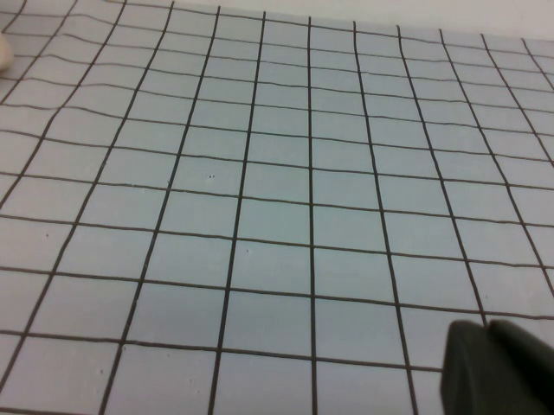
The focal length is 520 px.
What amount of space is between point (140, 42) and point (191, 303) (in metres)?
0.309

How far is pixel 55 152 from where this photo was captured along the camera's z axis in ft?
1.231

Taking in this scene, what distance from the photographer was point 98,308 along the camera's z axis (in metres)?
0.287

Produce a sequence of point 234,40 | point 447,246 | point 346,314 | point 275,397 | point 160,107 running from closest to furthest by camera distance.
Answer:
point 275,397
point 346,314
point 447,246
point 160,107
point 234,40

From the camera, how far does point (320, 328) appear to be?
11.61 inches

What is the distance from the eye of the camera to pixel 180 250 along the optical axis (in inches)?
12.75

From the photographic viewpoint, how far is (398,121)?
0.460 meters

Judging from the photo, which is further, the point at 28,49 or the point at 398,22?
the point at 398,22

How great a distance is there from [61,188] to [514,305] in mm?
299

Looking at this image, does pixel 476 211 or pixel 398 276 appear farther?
pixel 476 211

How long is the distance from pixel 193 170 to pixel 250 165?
0.043m

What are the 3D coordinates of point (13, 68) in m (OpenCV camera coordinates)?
(-0.220, -0.126, 0.445)

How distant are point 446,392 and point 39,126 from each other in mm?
366

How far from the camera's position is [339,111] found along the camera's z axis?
0.461 meters

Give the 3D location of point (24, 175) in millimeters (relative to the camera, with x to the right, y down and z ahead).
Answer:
(-168, -29, 355)

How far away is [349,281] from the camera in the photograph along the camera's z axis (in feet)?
1.059

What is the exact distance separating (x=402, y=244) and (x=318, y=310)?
8.5cm

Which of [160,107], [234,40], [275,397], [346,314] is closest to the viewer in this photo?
[275,397]

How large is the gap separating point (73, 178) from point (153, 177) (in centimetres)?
5.3

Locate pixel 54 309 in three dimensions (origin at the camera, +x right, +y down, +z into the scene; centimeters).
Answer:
(-11.8, 4.8, 28.4)

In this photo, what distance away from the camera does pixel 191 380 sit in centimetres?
26.4

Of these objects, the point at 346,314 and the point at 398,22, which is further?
the point at 398,22

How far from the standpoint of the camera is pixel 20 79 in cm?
43.5
